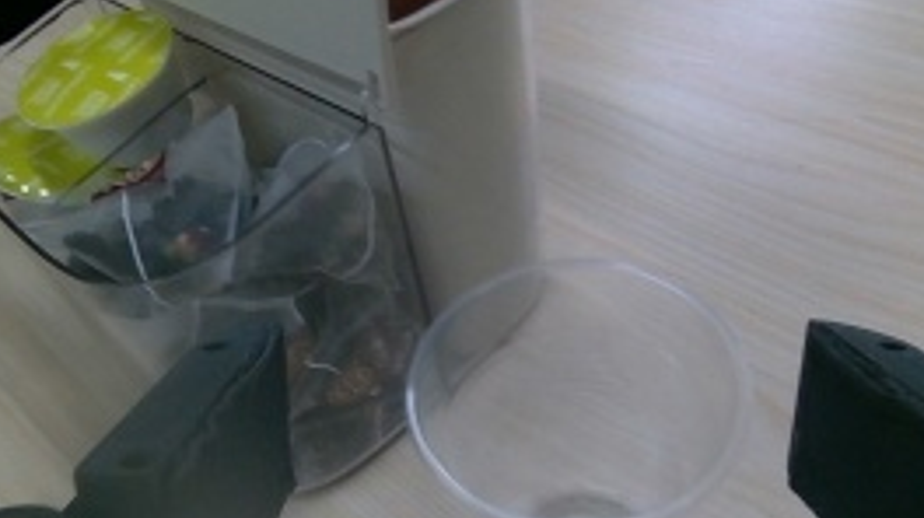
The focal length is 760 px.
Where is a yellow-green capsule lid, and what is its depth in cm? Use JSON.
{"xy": [96, 68], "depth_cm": 23.4}
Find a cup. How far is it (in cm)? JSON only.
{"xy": [586, 320], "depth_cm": 19.3}
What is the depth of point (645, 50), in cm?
40.8
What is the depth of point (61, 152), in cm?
23.5
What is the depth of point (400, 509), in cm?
24.8
